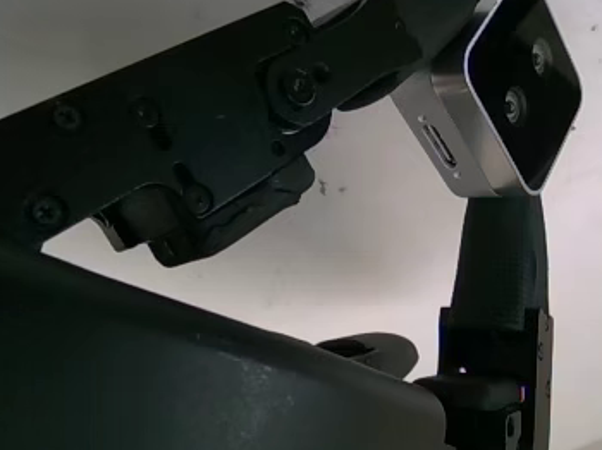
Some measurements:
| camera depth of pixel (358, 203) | 24.3 centimeters |
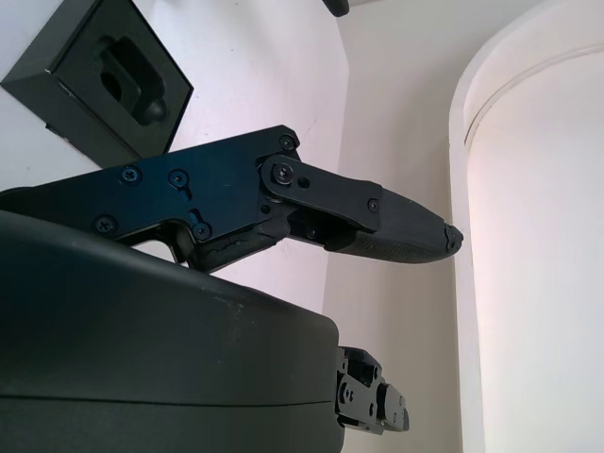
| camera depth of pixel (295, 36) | 58.4 centimeters |
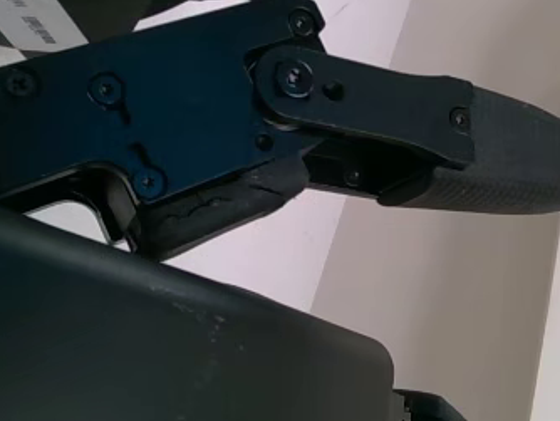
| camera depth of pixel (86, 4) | 23.0 centimeters |
